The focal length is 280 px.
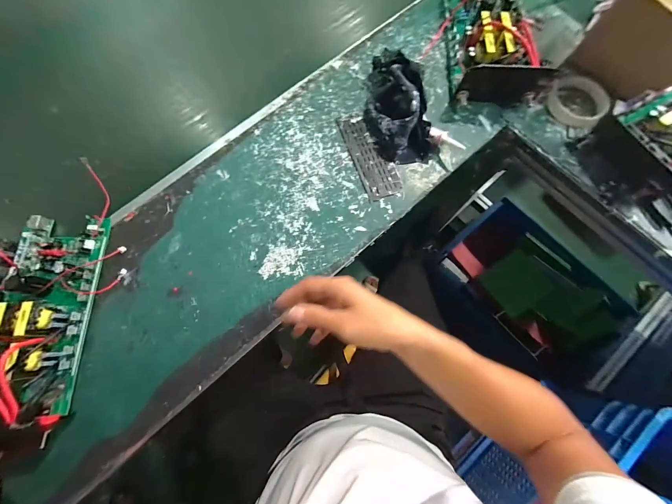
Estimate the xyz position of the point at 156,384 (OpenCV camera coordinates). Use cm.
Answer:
(-22.8, 16.9, 36.2)

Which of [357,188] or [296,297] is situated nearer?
[296,297]

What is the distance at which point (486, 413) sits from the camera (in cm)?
33.2

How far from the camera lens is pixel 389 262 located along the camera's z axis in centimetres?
118.1

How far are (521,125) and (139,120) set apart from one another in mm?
1097

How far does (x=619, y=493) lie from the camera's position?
233mm

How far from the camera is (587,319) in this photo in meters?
0.884

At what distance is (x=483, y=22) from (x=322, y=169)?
1.176 ft

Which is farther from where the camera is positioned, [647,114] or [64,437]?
[647,114]

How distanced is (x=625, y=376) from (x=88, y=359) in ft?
4.779

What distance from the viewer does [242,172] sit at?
0.439m

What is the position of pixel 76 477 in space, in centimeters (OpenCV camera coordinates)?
(-31.6, 27.4, 34.5)

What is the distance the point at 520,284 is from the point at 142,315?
103.9 cm

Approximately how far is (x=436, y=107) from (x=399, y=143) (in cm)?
11.8

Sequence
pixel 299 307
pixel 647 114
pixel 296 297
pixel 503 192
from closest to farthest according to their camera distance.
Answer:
pixel 299 307
pixel 296 297
pixel 647 114
pixel 503 192

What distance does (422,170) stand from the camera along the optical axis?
1.455 ft

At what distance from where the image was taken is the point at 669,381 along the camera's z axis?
918mm

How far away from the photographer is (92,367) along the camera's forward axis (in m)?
0.365

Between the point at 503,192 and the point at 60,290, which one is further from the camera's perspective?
the point at 503,192

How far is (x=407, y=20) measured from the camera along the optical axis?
1.699 ft

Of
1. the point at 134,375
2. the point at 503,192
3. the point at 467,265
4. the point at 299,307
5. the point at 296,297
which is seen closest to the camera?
the point at 299,307

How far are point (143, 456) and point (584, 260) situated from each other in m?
1.789

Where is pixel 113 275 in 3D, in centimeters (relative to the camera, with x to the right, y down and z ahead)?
(-31.3, 3.3, 39.9)
